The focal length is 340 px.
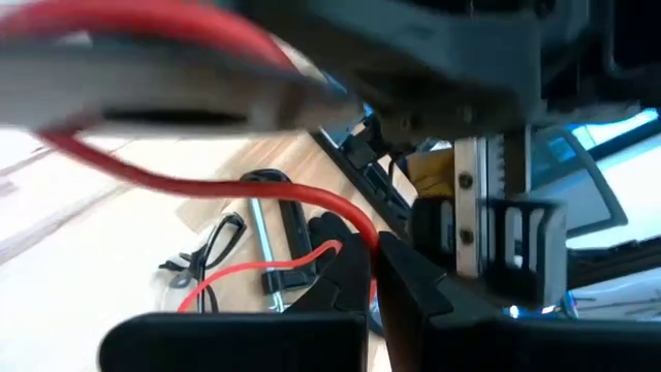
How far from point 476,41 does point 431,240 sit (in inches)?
3.23

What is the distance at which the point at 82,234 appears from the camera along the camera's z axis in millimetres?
255

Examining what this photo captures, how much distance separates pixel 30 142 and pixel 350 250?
0.300 meters

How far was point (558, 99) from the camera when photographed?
10.7 cm

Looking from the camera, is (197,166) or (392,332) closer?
(392,332)

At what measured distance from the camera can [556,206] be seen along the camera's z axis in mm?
105

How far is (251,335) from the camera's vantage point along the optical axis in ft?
0.113

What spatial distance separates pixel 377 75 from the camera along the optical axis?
103mm

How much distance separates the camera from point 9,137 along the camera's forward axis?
0.250 metres

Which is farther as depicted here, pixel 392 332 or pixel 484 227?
pixel 484 227

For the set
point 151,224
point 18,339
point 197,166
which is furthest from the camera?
point 197,166

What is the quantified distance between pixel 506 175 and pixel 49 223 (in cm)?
30.0

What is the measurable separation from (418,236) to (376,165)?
460 mm

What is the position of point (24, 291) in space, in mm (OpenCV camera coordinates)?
(-203, 67, 218)

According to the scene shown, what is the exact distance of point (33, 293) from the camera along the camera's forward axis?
8.67 inches

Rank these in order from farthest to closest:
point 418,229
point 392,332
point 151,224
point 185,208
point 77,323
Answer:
point 185,208, point 151,224, point 77,323, point 418,229, point 392,332

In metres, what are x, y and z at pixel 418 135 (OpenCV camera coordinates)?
(0.030, -0.019, 0.117)

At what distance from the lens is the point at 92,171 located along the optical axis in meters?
0.281

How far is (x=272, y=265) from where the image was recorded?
1.165 feet

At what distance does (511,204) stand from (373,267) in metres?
0.061

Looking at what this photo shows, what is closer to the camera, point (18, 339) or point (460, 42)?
point (460, 42)

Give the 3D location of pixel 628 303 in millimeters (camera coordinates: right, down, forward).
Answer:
(2431, 939, 2728)

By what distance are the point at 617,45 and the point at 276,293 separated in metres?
0.316
